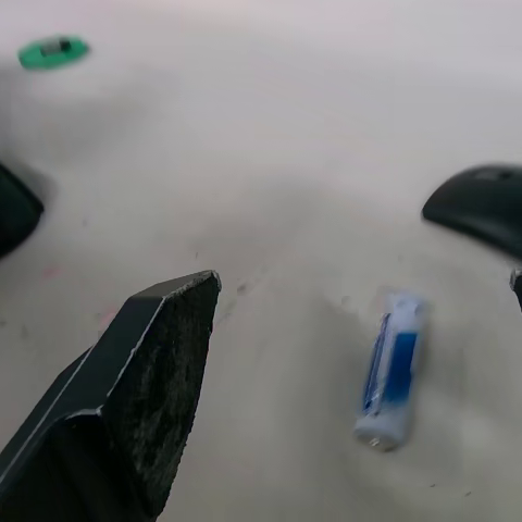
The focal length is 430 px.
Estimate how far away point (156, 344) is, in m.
0.067
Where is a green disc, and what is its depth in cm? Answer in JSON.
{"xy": [49, 53], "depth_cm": 30.0}
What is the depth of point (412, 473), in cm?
11.4
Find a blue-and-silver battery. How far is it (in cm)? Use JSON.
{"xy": [381, 429], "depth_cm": 11.9}
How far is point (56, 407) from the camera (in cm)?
5.5
